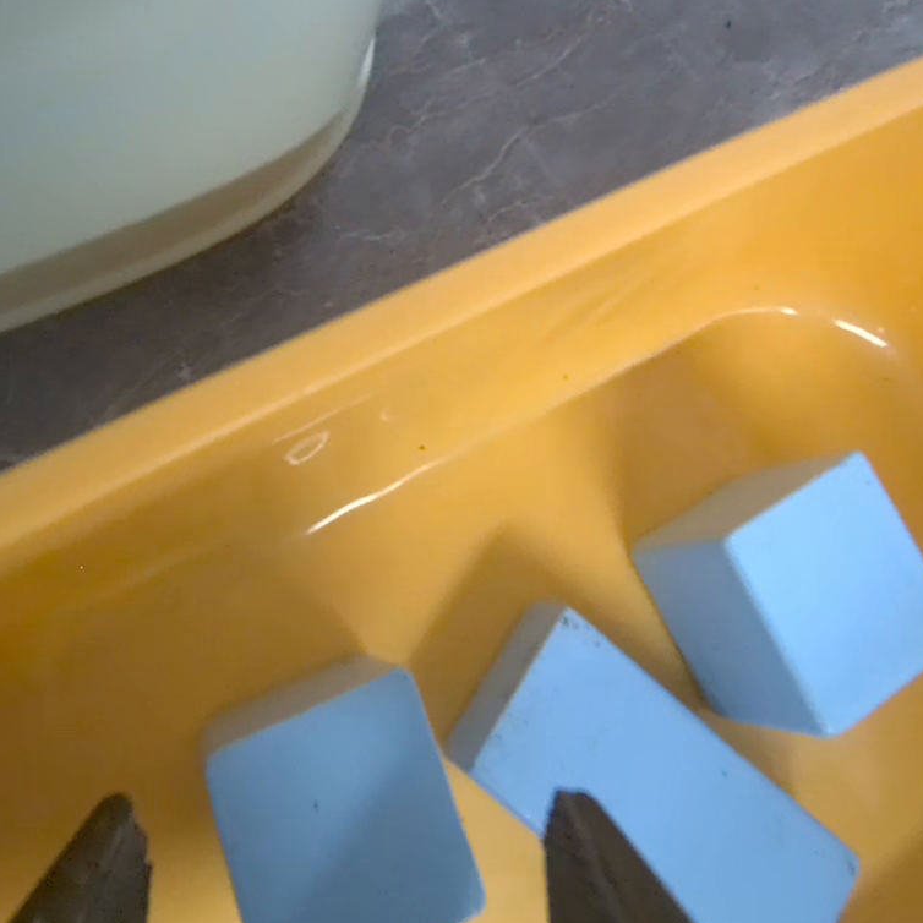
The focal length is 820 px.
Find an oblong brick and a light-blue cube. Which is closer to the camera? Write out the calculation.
Oblong brick: pixel (651, 799), depth: about 12.5 cm
Light-blue cube: pixel (338, 857), depth: about 10.3 cm
Compare the depths: 10.3 < 12.5
Closer: light-blue cube
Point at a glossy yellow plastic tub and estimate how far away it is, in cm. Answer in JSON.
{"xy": [575, 241], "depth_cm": 9.0}
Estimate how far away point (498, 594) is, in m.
0.142
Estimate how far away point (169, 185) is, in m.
0.109
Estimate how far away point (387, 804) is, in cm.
10.5
